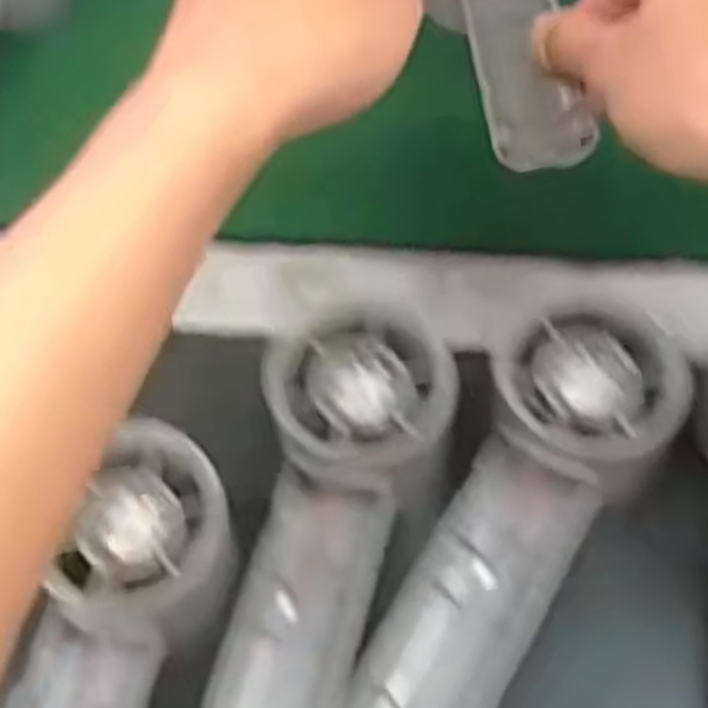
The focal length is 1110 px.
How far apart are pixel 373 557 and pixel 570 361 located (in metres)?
0.088

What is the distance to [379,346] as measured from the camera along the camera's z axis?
0.365m

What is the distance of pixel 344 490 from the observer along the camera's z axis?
0.353m

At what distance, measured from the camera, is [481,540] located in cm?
35.4

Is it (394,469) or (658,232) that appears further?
(658,232)

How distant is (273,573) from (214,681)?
35mm

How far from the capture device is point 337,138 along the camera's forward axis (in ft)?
1.452

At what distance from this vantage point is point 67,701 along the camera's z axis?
333 mm

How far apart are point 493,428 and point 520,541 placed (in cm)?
3.7

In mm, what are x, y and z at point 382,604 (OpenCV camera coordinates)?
(8, 74, 341)

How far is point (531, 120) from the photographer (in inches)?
14.37

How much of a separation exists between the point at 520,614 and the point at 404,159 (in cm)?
18.9

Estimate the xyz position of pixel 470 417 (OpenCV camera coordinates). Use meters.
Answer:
(0.037, 0.020, 0.362)

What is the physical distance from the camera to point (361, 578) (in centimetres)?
34.3

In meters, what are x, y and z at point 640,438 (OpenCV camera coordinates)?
(0.089, 0.026, 0.352)

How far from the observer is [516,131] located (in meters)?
0.361

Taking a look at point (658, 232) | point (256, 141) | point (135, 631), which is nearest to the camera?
point (256, 141)

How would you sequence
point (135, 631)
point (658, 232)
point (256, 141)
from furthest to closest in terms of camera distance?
point (658, 232)
point (135, 631)
point (256, 141)

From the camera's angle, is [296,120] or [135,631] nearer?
[296,120]

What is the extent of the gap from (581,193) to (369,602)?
0.184 meters

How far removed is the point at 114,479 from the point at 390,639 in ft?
0.313

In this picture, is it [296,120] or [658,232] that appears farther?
[658,232]

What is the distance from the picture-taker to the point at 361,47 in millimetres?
284
